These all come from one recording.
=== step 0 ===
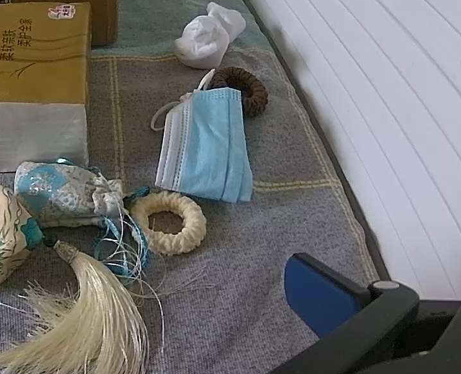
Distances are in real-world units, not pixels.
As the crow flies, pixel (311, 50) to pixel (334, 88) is 5cm.
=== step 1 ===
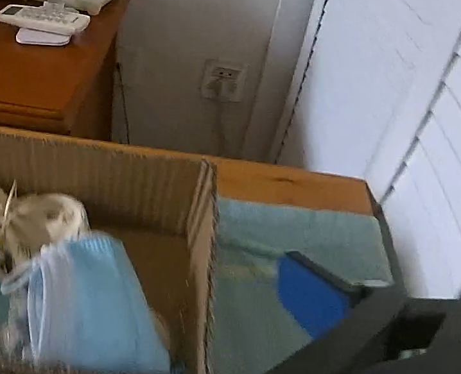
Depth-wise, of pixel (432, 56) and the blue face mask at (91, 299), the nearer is the blue face mask at (91, 299).
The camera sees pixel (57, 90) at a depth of 52cm.
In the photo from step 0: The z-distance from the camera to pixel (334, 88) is 37cm.
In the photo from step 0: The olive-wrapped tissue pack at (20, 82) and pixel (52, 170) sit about 6cm from each other.
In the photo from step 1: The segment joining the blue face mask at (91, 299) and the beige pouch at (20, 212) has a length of 10cm.
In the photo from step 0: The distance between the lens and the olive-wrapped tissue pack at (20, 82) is 27cm.
